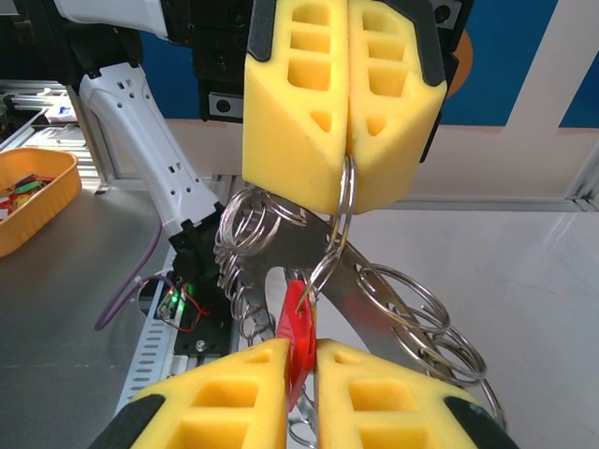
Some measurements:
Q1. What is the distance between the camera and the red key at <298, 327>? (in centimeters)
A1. About 9.3 centimeters

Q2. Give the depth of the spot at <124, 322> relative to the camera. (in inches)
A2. About 19.5 inches

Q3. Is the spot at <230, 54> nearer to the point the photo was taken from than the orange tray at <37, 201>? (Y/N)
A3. Y

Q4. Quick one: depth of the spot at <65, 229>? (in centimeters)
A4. About 62.5 centimeters

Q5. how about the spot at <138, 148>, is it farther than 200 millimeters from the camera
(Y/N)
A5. Y

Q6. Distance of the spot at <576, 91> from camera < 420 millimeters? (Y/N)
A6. N

